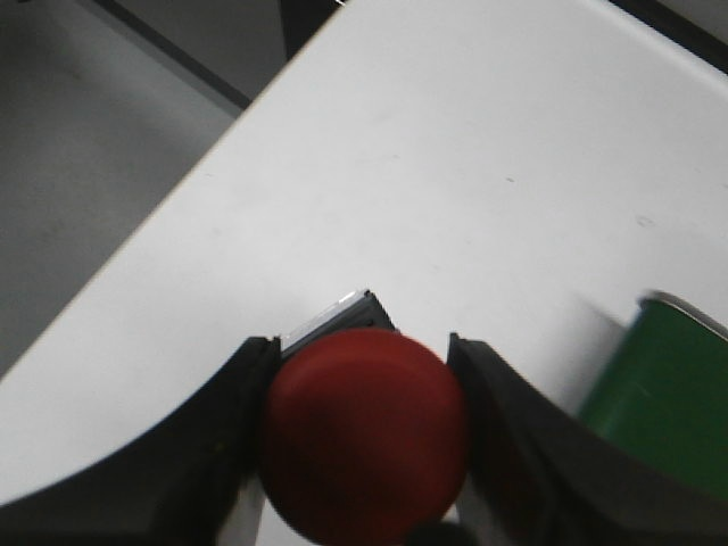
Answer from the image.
camera to the spot at pixel (605, 91) distance pls
Answer in a sentence. -> The photo places the spot at pixel (605, 91) at a depth of 34.8 cm.
Checking: how far is the spot at pixel (91, 214) from my camera right now? Answer in a sentence. -> The scene depth at the spot at pixel (91, 214) is 106.8 cm.
the spot at pixel (76, 274) further than 80 cm from cam -> yes
How far does the spot at pixel (414, 449) lie from the point of view of this shot? Answer in a sentence. -> Looking through the camera, the spot at pixel (414, 449) is about 9.8 cm away.
